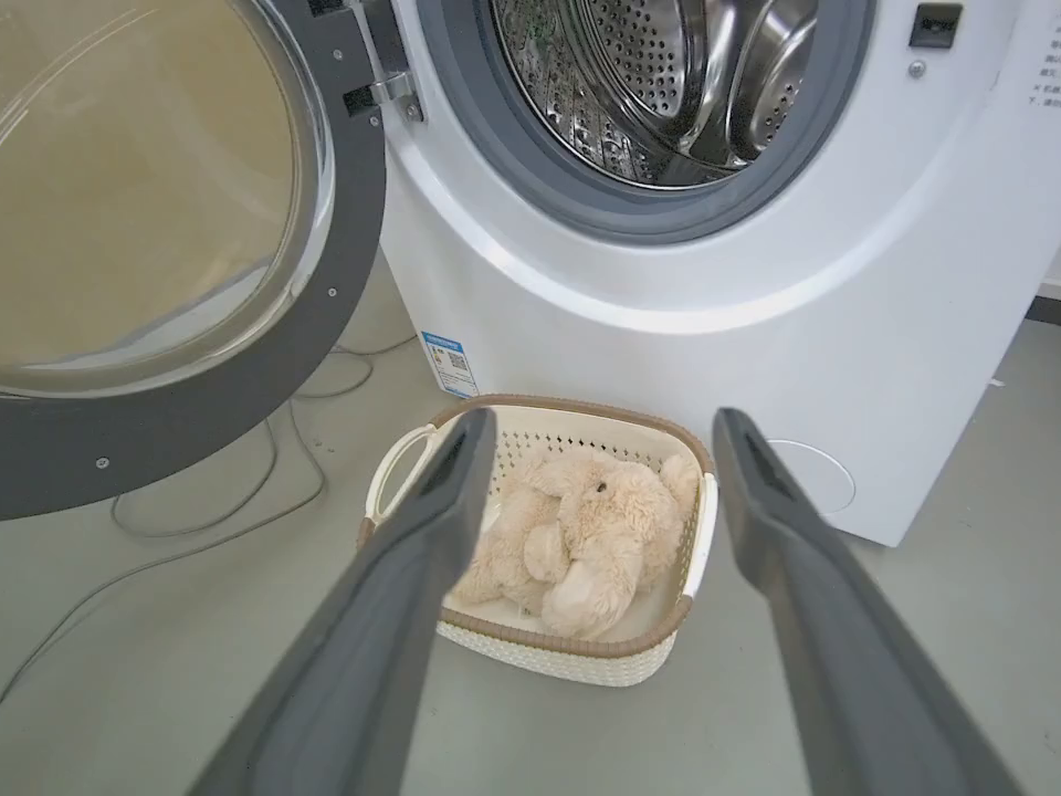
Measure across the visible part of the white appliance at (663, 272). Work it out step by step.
Physical size ~ 61.1 cm
Edge pixels: (394, 272), (1043, 272)
Size in pixels = 1043 - 394 = 649 px
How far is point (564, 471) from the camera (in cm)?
49.8
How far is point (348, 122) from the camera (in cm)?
45.1
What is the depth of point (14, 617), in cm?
62.5
